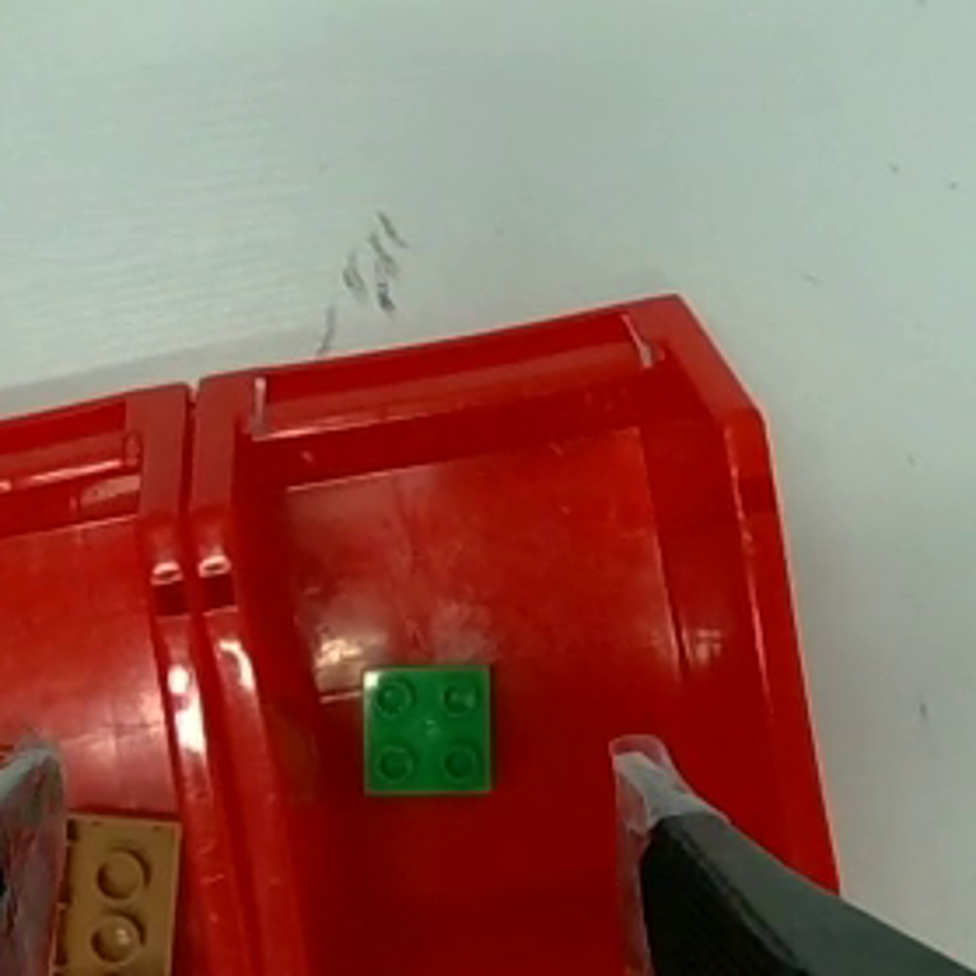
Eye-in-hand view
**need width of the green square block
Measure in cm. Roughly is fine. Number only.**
3

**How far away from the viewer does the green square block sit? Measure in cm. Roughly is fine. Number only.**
34

